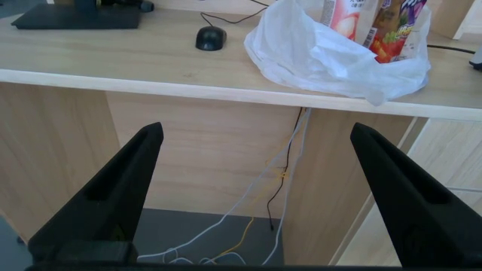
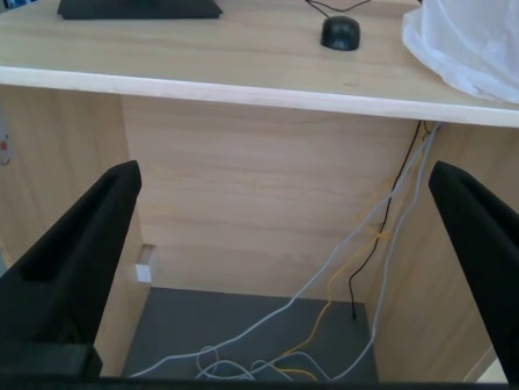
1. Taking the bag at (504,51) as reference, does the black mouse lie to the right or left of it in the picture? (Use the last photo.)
left
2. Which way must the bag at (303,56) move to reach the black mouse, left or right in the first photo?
left
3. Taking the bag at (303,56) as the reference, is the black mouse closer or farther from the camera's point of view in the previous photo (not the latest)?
farther
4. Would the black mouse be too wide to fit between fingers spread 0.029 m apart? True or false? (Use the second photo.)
true
